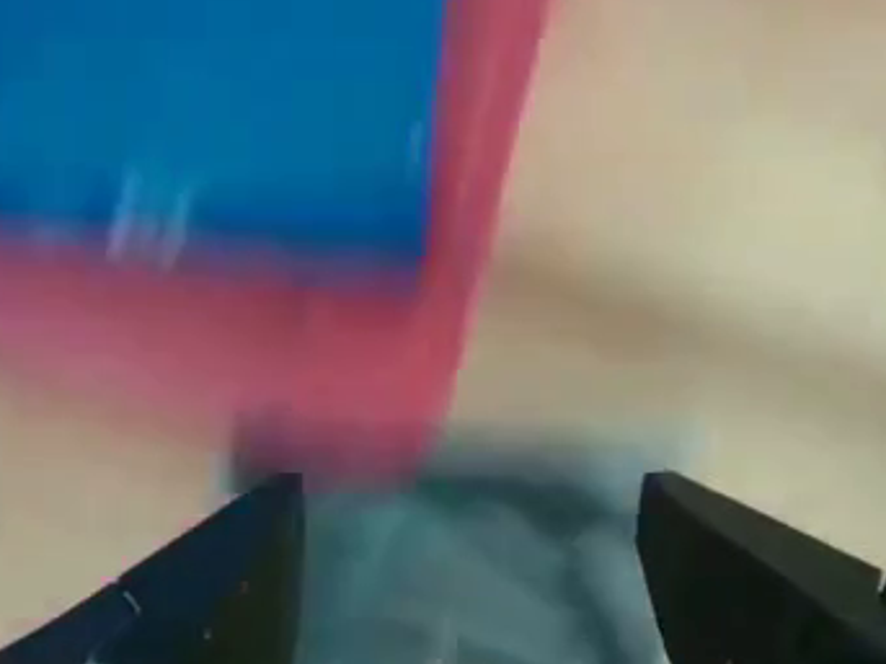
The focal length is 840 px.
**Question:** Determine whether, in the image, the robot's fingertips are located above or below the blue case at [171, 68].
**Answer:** Below.

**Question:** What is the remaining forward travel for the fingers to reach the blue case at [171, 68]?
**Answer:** Approx. 0.115 meters.

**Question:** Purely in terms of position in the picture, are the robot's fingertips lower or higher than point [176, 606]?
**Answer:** Higher.

